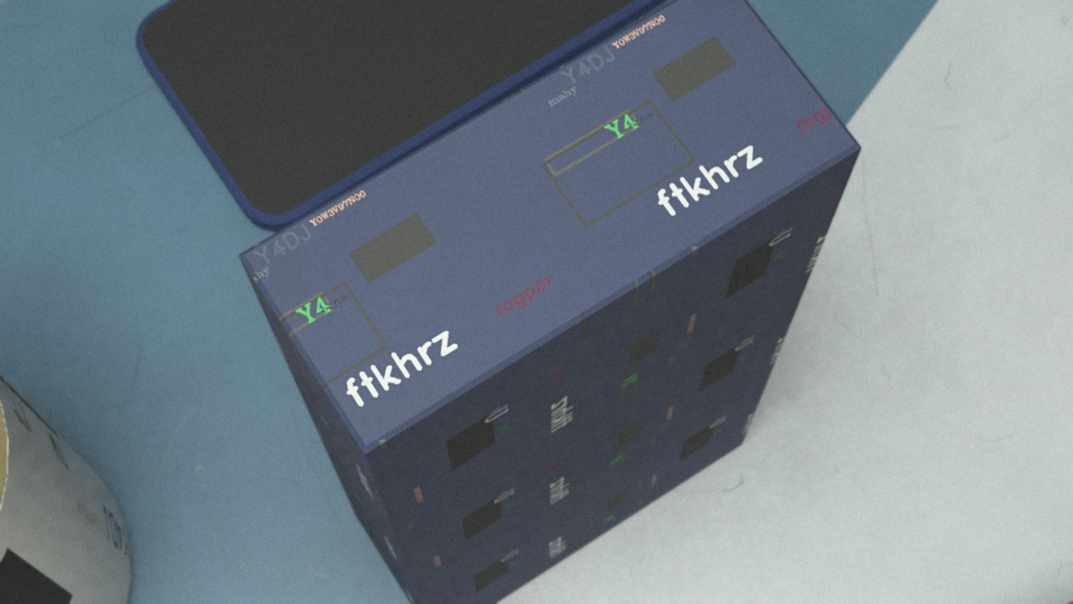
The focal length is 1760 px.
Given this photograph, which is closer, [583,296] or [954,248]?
[583,296]

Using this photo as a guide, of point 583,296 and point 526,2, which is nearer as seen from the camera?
point 583,296

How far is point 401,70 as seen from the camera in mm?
452

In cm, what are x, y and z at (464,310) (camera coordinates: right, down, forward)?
(-1.1, 0.1, 25.6)

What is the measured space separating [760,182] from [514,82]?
0.197m

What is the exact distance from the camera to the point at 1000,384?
432 millimetres

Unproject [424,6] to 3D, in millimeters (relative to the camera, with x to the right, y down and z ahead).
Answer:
(-29, -77, 458)

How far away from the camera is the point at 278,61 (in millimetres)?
453

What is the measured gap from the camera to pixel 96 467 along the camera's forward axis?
1.396 ft

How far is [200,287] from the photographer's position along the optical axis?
0.441 metres

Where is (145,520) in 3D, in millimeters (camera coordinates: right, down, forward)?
(-93, 52, 421)

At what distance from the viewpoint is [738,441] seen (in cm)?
41.9

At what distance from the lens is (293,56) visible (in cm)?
45.4

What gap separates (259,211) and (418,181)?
184 millimetres

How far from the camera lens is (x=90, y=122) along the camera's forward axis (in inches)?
17.98

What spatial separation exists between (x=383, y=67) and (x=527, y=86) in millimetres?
190

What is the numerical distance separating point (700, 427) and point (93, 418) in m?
0.153

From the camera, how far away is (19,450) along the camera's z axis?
0.326 metres

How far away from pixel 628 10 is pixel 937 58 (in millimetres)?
82

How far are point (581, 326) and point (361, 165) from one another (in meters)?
0.195
